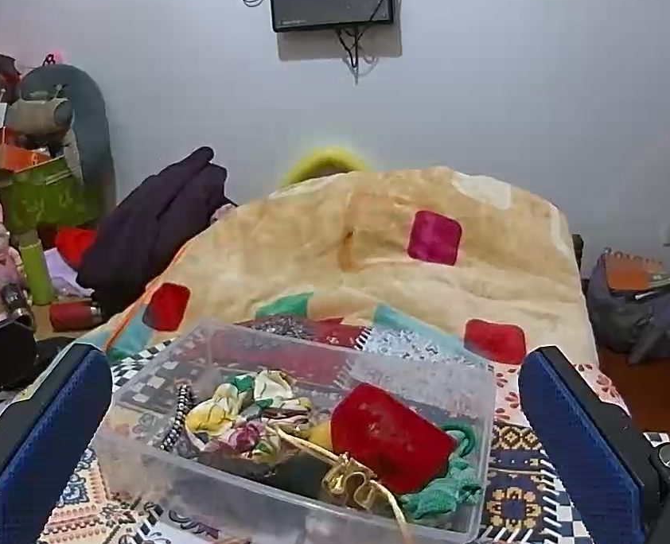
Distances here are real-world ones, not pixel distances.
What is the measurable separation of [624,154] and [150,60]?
69.18 inches

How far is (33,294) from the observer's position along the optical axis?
3.566ft

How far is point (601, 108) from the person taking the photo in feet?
4.590

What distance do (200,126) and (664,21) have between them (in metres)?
1.714

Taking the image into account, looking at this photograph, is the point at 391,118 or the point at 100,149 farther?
the point at 100,149

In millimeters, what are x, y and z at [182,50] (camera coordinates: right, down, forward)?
(-555, -800, 1603)

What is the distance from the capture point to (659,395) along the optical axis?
1.168 metres

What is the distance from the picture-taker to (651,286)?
126.5 centimetres

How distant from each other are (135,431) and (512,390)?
0.406 metres

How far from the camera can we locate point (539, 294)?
0.748 m

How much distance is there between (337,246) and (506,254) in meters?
0.290

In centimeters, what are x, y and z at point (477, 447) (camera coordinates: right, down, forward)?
(9.4, 11.7, 30.1)

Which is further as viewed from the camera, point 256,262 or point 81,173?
point 81,173

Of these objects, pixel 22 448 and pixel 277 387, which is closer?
pixel 22 448

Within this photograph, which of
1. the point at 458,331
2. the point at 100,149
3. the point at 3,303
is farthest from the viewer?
the point at 100,149

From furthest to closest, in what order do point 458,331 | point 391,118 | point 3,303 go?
point 391,118
point 3,303
point 458,331

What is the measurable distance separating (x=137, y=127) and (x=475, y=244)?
1.493 m

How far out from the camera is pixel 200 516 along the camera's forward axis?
307 mm

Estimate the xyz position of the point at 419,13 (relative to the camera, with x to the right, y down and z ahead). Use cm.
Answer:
(28.0, -81.3, 139.8)

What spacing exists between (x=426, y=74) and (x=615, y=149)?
0.708m

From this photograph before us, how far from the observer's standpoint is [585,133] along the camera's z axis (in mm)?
1448

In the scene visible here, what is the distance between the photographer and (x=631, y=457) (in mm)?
73

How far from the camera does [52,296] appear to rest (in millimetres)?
1104
